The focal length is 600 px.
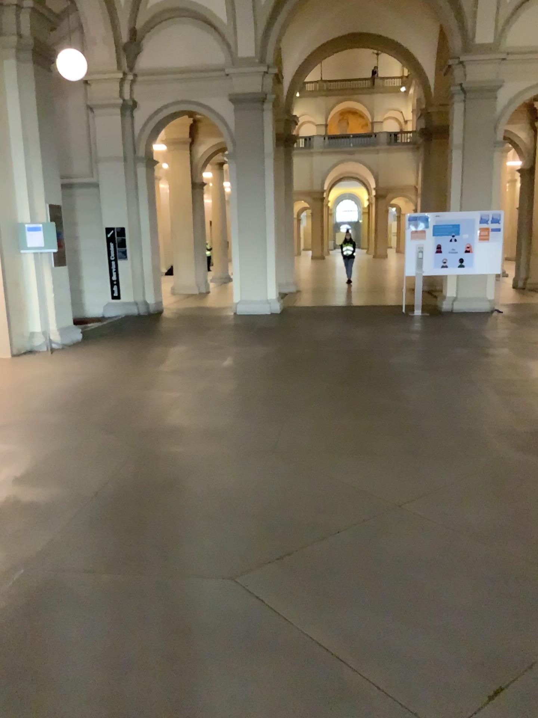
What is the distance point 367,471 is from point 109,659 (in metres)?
2.15

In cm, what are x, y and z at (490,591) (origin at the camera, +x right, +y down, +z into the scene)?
(97, 104, 260)

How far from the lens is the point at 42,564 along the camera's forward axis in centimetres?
288

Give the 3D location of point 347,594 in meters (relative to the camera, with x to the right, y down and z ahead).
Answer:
(0.34, 1.05, 2.58)

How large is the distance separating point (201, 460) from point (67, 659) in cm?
202

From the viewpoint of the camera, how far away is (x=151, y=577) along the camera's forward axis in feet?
8.98

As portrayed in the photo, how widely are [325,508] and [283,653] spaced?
1.25 metres

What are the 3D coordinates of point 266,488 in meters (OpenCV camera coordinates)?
(-0.01, 0.85, 3.71)

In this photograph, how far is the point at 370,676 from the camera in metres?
2.11

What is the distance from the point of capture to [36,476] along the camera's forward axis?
3930 millimetres

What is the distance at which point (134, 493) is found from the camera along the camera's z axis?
3.65 metres

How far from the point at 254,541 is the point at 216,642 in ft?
2.57

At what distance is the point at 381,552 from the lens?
2.93m

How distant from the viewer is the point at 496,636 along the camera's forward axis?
90.8 inches

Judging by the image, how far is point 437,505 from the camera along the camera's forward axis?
11.3ft

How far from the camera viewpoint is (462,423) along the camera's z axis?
4836 mm
